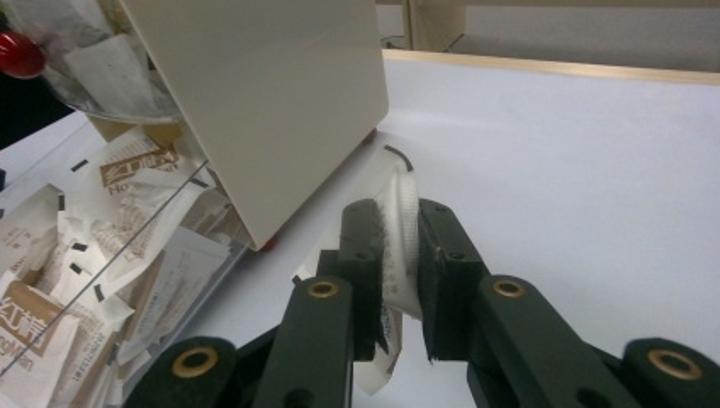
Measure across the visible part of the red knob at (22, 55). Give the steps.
Real size ≈ 1.6 cm
Edge pixels: (22, 36), (22, 77)
Apparent size = 77 - 36 = 41 px
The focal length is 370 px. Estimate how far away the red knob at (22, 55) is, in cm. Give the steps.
Distance from the camera = focal length * real size / apparent size = 370 * 1.6 / 41 = 14.4 cm
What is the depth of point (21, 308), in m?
0.164
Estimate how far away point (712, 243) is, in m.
0.185
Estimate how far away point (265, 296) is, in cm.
20.7
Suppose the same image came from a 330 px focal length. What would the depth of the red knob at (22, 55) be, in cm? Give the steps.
Distance from the camera = focal length * real size / apparent size = 330 * 1.6 / 41 = 12.9 cm
